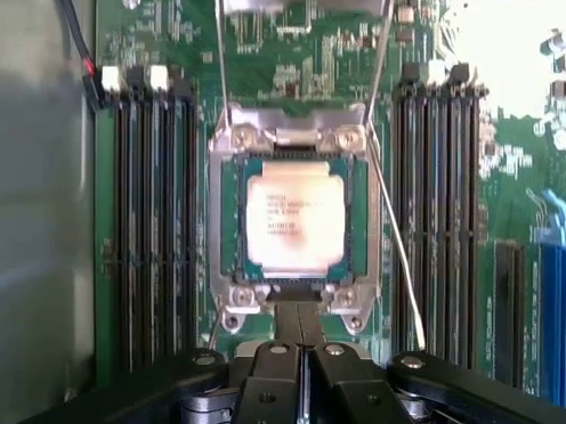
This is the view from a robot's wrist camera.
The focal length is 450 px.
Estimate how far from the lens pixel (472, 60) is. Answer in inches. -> 8.0 inches, roughly.
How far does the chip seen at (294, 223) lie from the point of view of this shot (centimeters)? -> It's about 19.5 centimeters away.
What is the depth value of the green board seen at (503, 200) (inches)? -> I'd estimate 8.1 inches.
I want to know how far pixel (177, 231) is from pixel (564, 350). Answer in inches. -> ~7.0 inches
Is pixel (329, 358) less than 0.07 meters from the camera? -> no
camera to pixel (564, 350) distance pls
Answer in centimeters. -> The camera is 20.3 centimeters from pixel (564, 350).
